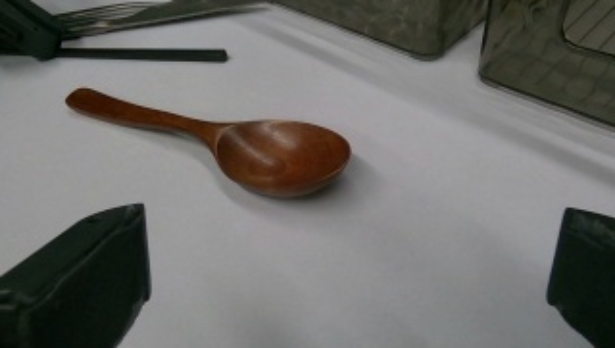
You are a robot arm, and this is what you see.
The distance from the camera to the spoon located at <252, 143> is 18 cm.
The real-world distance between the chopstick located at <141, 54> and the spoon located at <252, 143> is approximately 14 cm.
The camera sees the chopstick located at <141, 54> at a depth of 28 cm.
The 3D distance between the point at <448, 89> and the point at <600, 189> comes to 8 cm.
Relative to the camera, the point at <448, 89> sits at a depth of 21 cm.
